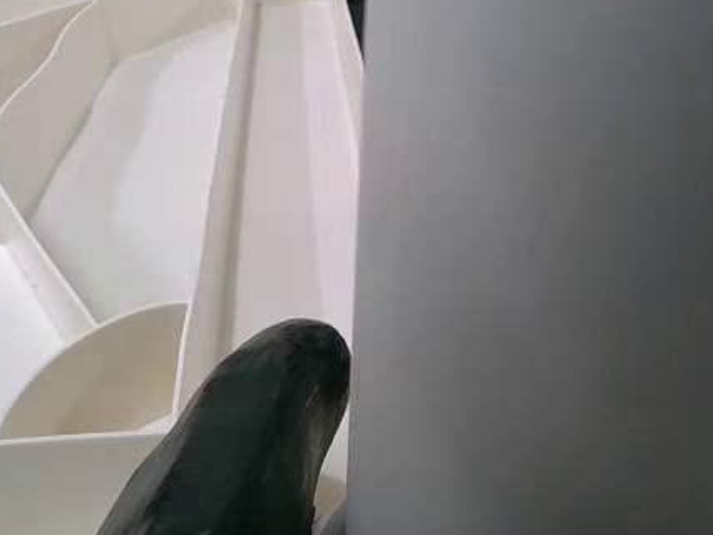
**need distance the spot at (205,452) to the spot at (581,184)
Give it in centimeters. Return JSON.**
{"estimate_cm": 4.2}

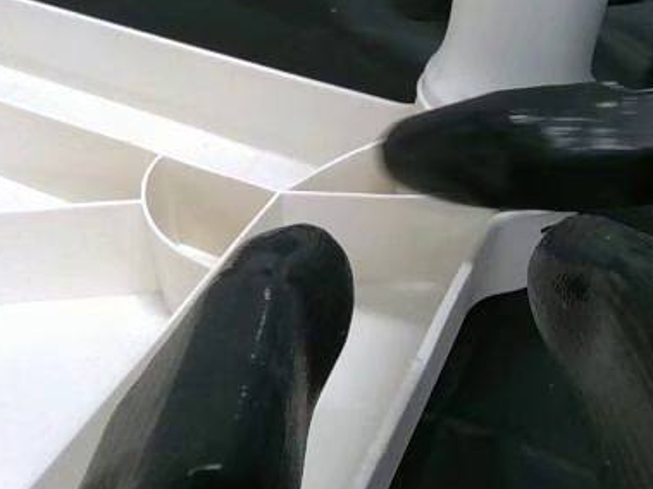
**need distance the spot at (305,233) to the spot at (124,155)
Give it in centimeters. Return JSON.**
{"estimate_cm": 14.6}

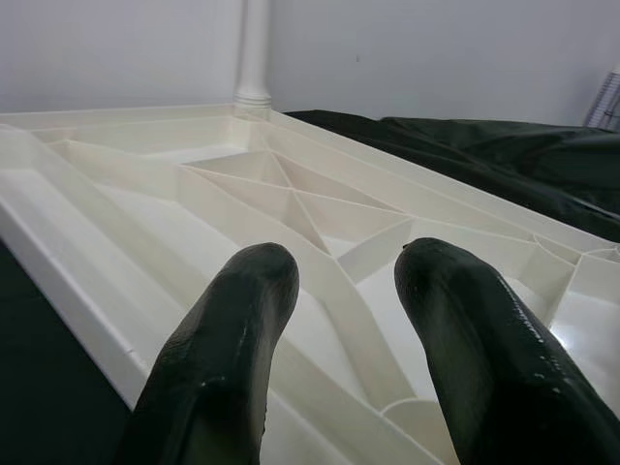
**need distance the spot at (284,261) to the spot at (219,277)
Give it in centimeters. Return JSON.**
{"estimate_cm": 1.8}

